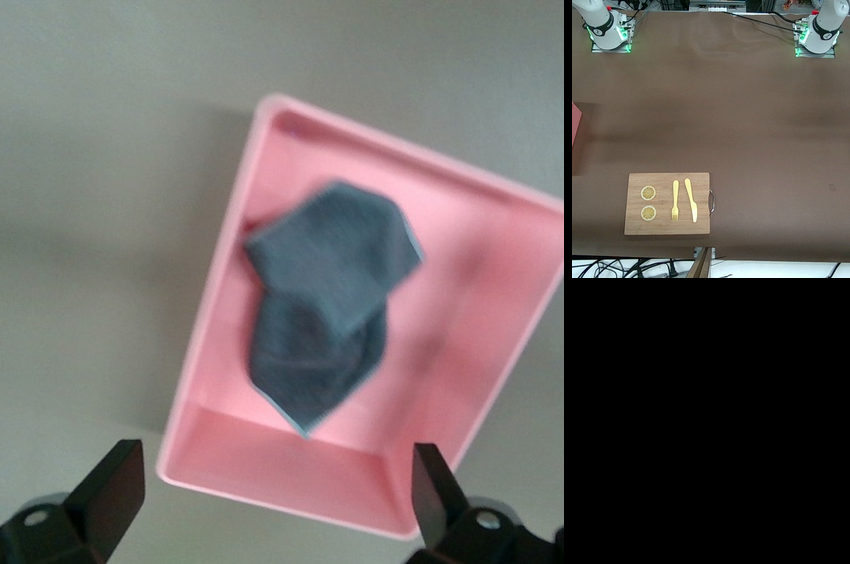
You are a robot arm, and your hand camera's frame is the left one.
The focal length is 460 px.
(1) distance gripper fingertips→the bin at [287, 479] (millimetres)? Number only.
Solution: 298
